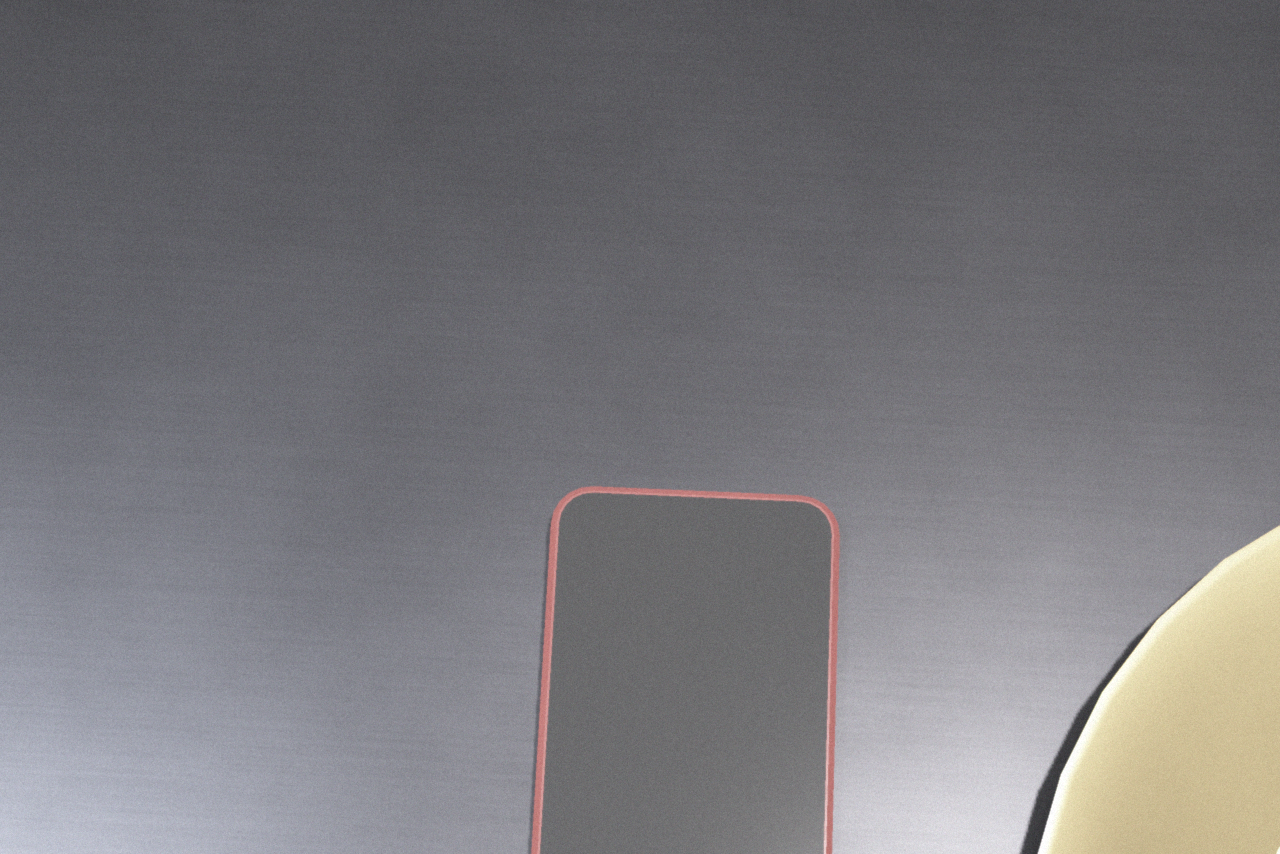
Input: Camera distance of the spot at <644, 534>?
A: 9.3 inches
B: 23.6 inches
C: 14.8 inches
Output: B: 23.6 inches
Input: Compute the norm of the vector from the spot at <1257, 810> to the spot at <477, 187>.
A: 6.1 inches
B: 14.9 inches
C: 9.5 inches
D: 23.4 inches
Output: C: 9.5 inches
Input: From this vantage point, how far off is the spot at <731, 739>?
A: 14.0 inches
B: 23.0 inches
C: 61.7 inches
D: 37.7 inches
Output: B: 23.0 inches
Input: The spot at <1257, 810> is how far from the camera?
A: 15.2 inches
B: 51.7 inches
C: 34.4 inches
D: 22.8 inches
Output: D: 22.8 inches
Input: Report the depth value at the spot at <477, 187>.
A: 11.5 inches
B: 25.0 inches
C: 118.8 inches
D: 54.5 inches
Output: B: 25.0 inches
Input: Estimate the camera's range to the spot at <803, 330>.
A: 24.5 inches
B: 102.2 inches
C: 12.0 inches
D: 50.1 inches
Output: A: 24.5 inches
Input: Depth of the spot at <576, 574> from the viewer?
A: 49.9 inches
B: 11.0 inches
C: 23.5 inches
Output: C: 23.5 inches
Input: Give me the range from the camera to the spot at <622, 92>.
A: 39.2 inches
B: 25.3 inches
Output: B: 25.3 inches
